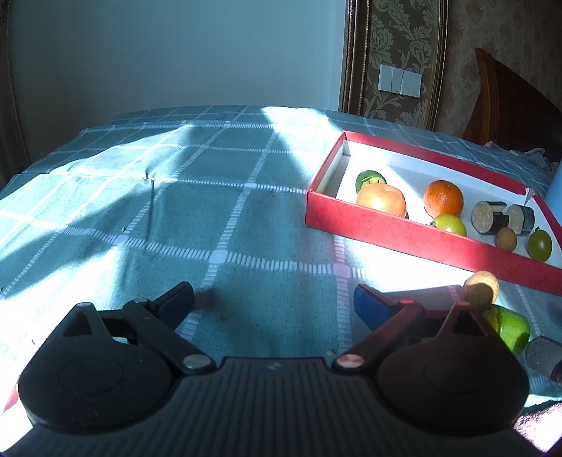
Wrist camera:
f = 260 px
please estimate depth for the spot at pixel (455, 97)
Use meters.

0.795 meters

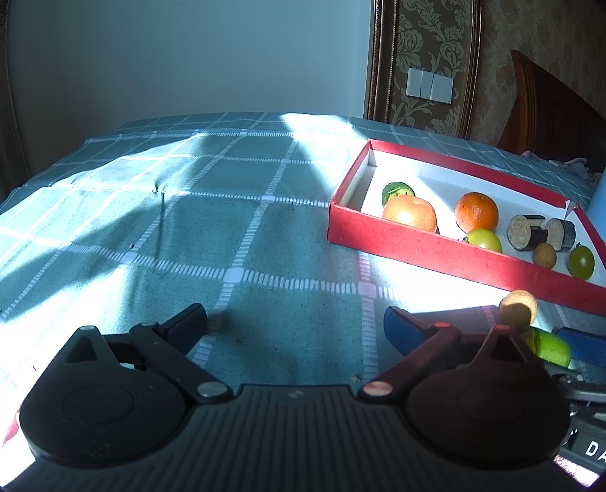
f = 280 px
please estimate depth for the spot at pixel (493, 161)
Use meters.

0.436 meters

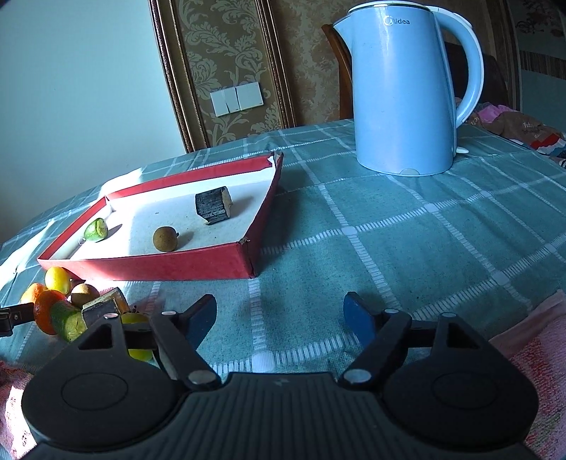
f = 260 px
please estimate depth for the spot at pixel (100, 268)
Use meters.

0.217 meters

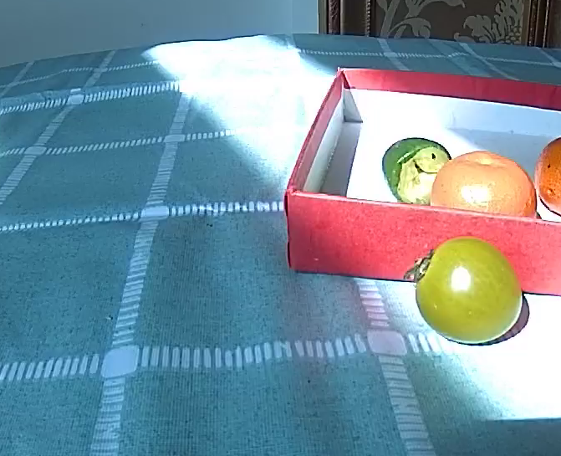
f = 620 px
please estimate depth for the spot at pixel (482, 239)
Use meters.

0.200 meters

